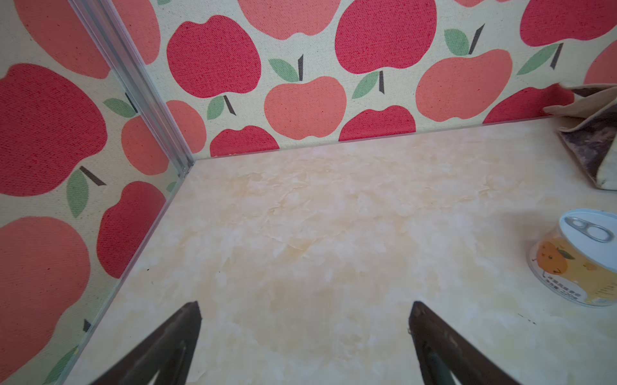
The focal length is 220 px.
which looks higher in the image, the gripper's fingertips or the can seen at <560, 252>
the can seen at <560, 252>
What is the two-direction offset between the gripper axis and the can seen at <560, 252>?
10.6 in to the right, 2.7 in down
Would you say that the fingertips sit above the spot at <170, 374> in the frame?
yes
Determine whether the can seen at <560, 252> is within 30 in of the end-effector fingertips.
yes
